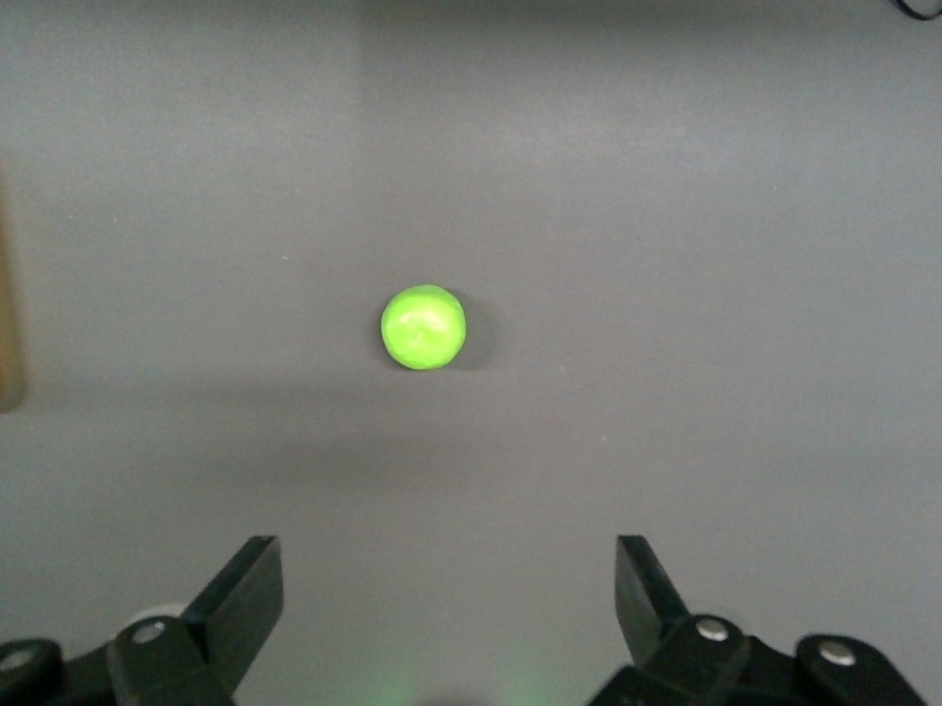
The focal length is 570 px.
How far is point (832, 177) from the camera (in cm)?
53.1
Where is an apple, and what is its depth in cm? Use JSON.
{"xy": [423, 325], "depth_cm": 49.7}
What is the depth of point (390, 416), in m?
0.589
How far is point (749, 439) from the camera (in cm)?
59.1
